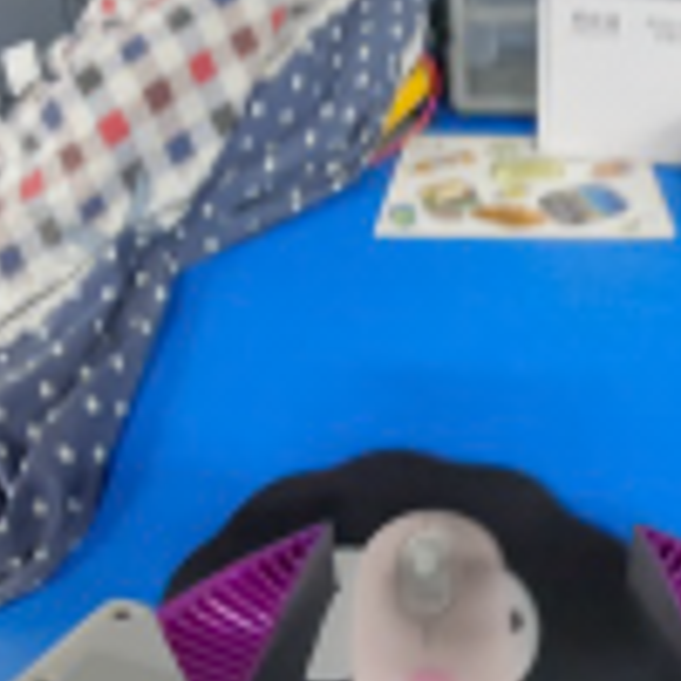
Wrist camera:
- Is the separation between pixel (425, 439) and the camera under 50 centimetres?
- yes
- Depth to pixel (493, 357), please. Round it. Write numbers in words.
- thirty-two centimetres
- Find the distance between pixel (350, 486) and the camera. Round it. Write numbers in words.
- twenty-eight centimetres
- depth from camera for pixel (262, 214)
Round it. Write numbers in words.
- forty-three centimetres
